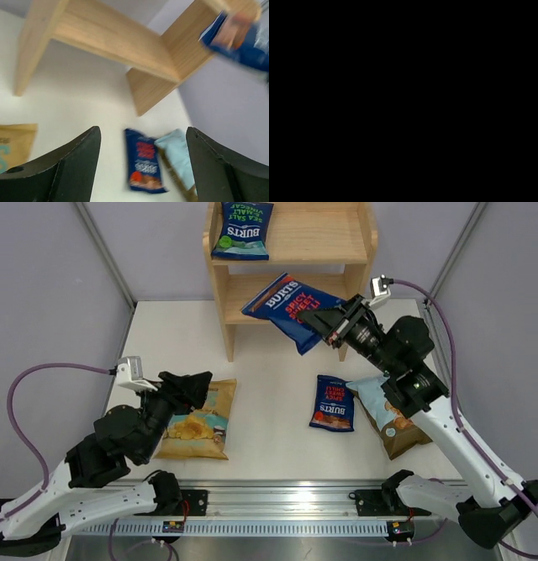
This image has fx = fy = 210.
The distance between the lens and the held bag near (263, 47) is 24.2cm.
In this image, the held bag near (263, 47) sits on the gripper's right.
